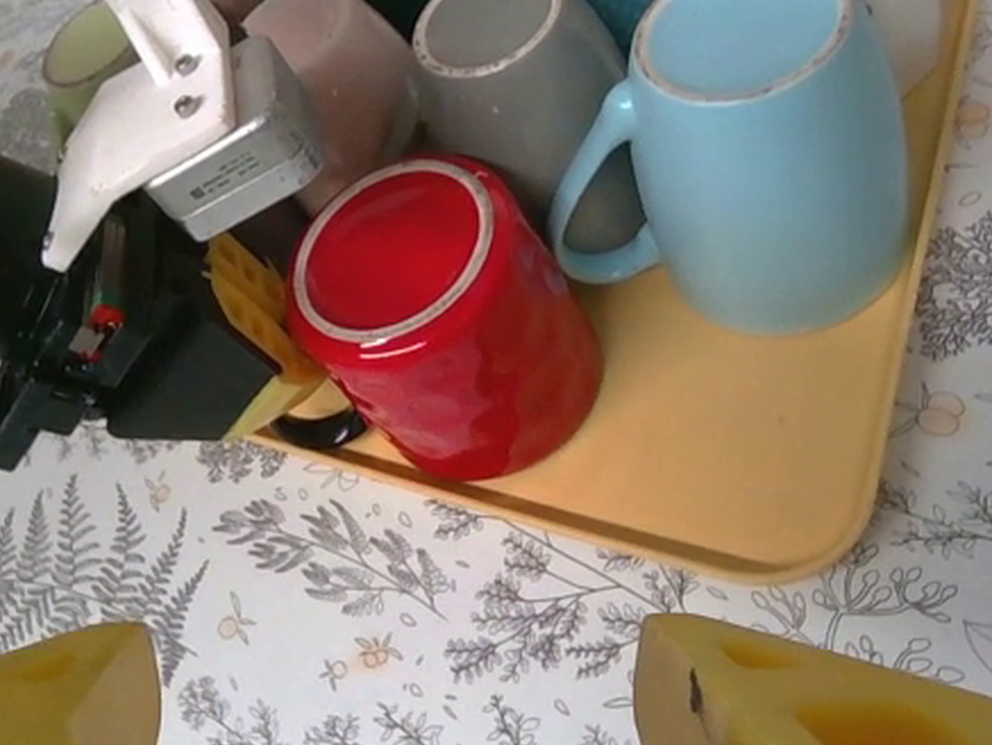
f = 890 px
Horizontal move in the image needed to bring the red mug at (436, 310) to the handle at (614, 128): right.
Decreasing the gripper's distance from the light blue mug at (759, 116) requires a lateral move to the right.
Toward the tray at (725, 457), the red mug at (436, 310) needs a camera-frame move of 9.6cm to the right, 4.8cm down and 3.2cm forward.
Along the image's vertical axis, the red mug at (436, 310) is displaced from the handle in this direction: down.
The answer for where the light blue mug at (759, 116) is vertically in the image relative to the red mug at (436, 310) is up.
